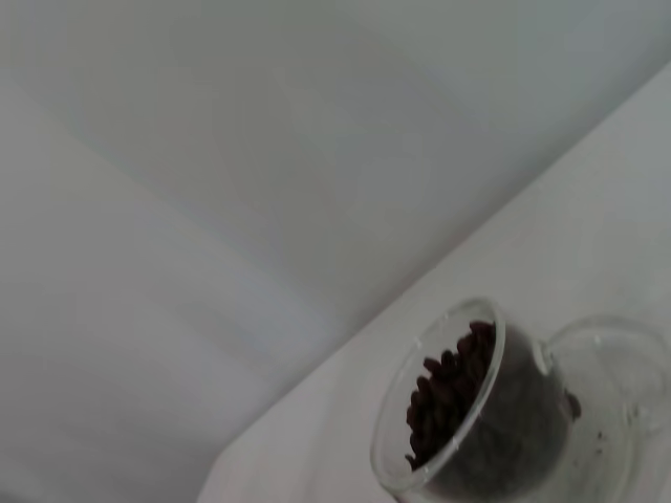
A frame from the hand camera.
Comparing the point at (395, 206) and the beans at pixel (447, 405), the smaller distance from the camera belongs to the beans at pixel (447, 405).
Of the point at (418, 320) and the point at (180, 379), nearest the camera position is the point at (418, 320).
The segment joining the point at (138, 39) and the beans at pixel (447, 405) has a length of 16.0 inches.
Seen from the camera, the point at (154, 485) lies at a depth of 40.6 inches.
